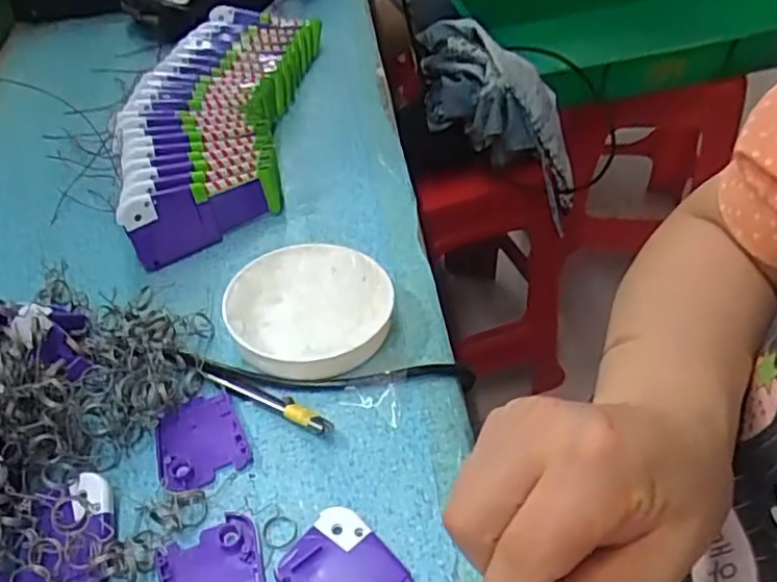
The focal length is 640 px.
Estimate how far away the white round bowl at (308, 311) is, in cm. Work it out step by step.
Edges: (221, 309), (394, 309)
Physical size across the view ≈ 11.1 cm
Size in pixels = 394 - 221 = 173 px
Distance from the camera = focal length * physical size / size in pixels = 640 * 11.1 / 173 = 41.1 cm
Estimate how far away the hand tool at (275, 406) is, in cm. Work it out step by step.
Edges: (201, 370), (327, 433)
Physical size across the view ≈ 8.4 cm
Size in pixels = sqrt((327 - 201)^2 + (433 - 370)^2) = 141 px
Distance from the camera = focal length * physical size / size in pixels = 640 * 8.4 / 141 = 38.1 cm
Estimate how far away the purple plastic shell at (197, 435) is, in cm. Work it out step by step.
Edges: (157, 465), (244, 431)
Physical size across the view ≈ 5.5 cm
Size in pixels = sqrt((244 - 157)^2 + (465 - 431)^2) = 93 px
Distance from the camera = focal length * physical size / size in pixels = 640 * 5.5 / 93 = 37.8 cm
